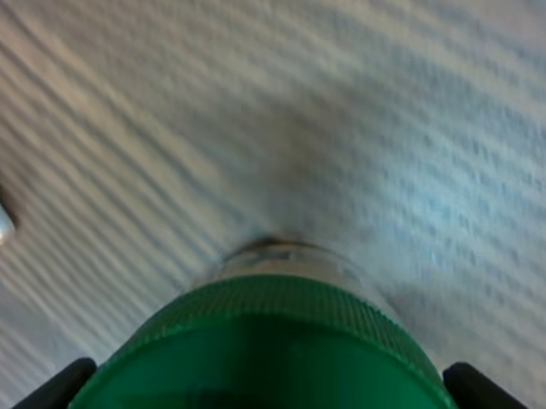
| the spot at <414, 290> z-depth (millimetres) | 146 |
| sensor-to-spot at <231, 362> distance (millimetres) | 64 |
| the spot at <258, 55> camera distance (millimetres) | 150 |
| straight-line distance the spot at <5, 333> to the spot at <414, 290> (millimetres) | 132 |
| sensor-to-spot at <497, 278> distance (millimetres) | 144 |
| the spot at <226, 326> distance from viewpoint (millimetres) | 65 |
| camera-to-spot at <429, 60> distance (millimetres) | 145 |
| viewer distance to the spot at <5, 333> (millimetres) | 158 |
